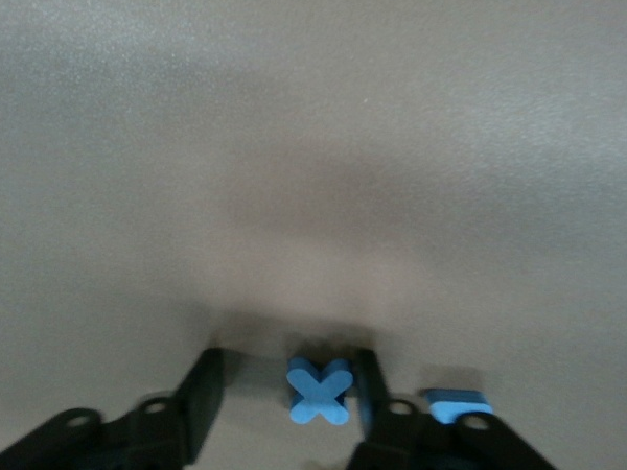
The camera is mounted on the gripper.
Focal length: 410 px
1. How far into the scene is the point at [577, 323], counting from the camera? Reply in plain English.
The camera is 5.7 inches from the point at [577, 323].
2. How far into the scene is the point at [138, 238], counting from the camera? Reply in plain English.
The camera is 5.5 inches from the point at [138, 238].
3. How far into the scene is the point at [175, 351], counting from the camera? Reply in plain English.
The camera is 6.0 inches from the point at [175, 351].
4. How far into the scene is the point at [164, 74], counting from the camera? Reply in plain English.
The camera is 4.9 inches from the point at [164, 74].
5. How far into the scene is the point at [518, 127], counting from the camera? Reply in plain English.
The camera is 5.0 inches from the point at [518, 127].
